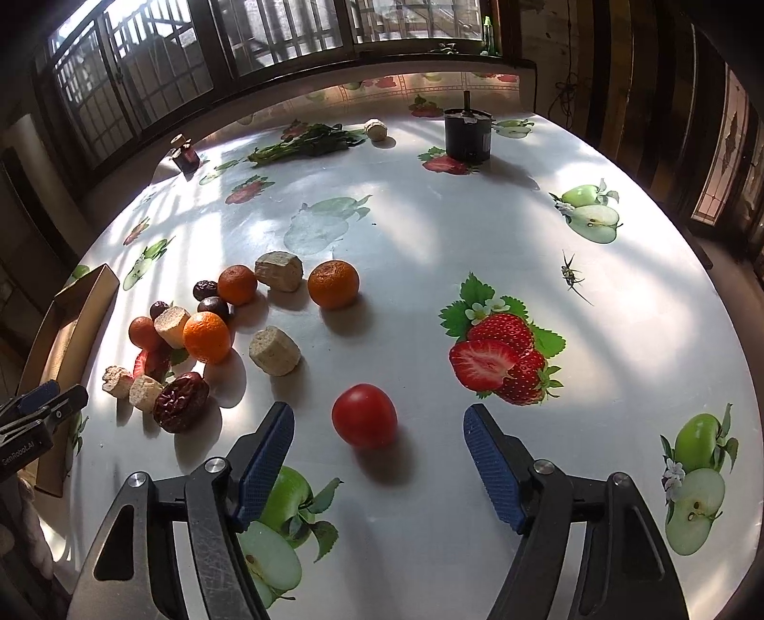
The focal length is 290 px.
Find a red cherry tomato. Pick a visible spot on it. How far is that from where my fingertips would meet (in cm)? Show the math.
Where the fingertips would meet: pixel (380, 410), depth ≈ 12.9 cm
Red cherry tomato: pixel (364, 418), depth ≈ 12.5 cm
Forward = object depth - fingertip depth = 12.5 - 12.9 = -0.4 cm
Right of the fingertips ≈ -0.7 cm
Down from the fingertips ≈ 0.3 cm
Total distance = √(forward² + right² + down²) = √((-0.4)² + (-0.7)² + 0.3²) = 0.9 cm
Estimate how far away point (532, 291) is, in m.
0.180
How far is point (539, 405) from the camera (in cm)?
13.7
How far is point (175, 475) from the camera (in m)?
0.139
